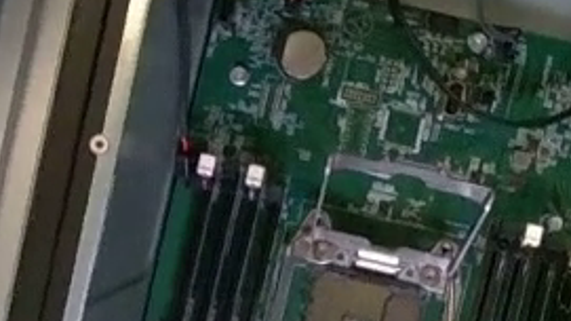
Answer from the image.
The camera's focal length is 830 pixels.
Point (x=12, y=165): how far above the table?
0.0 centimetres.
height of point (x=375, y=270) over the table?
2.2 centimetres.
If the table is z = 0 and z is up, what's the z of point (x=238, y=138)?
1.9 centimetres.
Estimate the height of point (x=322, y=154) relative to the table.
1.8 centimetres.
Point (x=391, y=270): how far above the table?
2.4 centimetres.
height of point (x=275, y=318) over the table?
2.0 centimetres.
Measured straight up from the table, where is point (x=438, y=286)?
2.3 centimetres.
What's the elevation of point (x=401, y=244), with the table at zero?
1.7 centimetres.
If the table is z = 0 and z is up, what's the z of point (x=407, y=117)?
1.7 centimetres.
